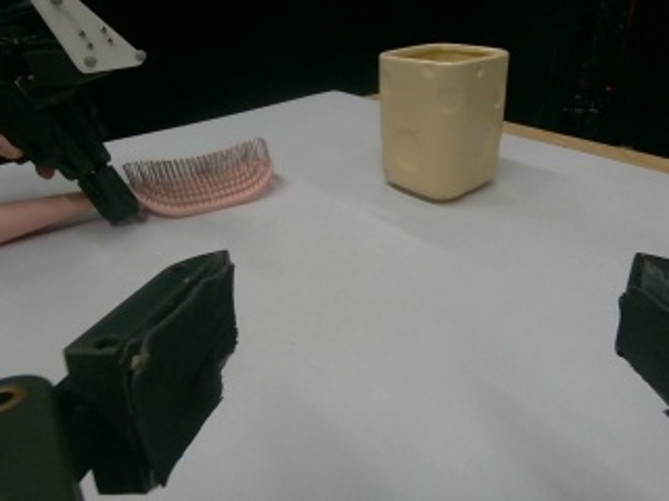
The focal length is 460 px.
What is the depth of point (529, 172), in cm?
42.3
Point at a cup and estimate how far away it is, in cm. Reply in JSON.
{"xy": [444, 115], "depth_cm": 32.9}
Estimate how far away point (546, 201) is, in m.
0.37
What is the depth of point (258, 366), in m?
0.23
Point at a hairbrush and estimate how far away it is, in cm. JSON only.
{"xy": [197, 178], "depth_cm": 40.4}
